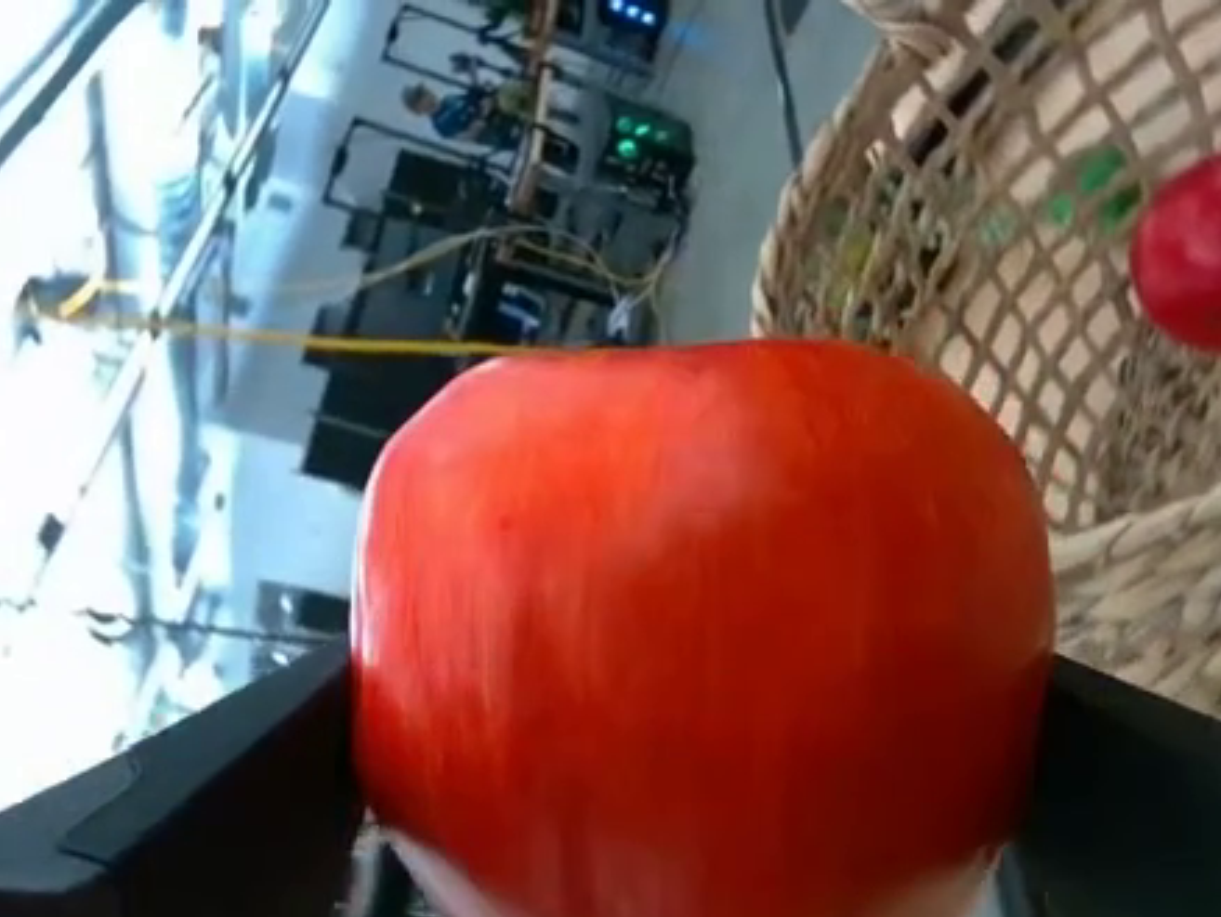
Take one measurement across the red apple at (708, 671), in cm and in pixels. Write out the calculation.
True size ≈ 6.5 cm
Opposite edges: (352, 671), (1049, 671)
Size in pixels = 1049 − 352 = 697 px
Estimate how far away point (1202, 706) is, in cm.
21.8
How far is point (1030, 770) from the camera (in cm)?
8.7
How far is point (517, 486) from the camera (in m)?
0.074
